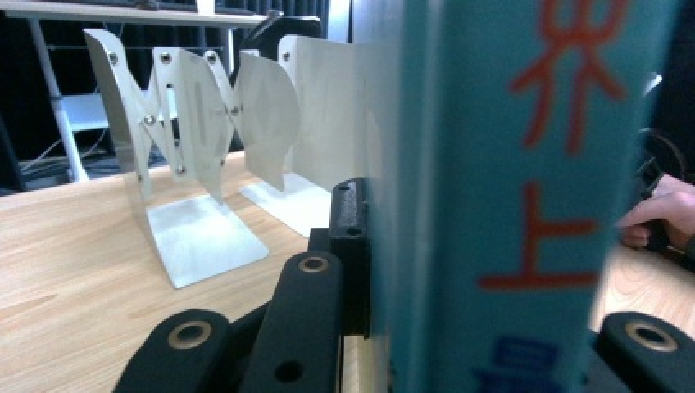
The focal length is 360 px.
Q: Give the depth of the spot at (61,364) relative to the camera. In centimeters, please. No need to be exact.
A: 21 cm
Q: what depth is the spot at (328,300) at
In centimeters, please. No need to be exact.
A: 7 cm
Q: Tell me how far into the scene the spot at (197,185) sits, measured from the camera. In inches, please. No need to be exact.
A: 17 in
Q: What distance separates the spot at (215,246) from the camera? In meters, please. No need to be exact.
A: 0.32 m
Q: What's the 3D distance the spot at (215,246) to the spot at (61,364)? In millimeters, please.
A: 136 mm
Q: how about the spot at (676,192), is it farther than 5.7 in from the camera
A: yes
